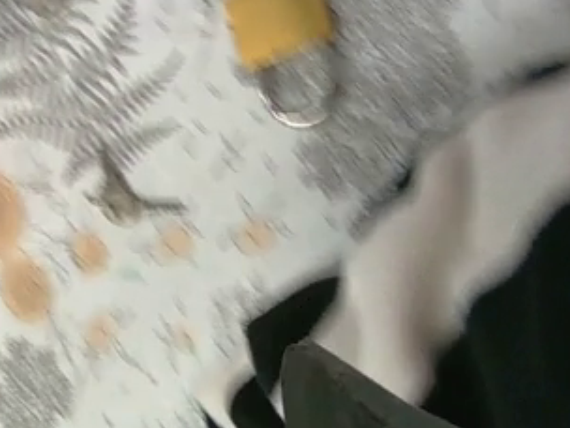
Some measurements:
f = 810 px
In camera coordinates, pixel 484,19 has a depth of 310 mm.
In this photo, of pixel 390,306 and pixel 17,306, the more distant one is pixel 17,306.
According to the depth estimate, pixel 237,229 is 338 mm from the camera.
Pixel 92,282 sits 358 mm from the camera.
